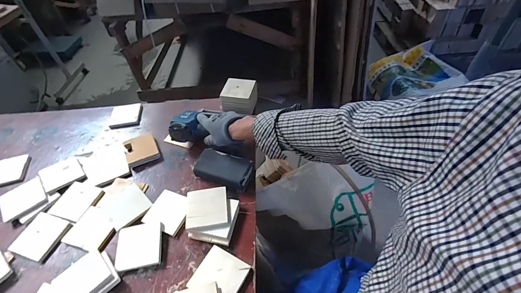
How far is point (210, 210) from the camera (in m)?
0.591
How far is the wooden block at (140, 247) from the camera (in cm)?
56.7
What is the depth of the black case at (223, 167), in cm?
67.3
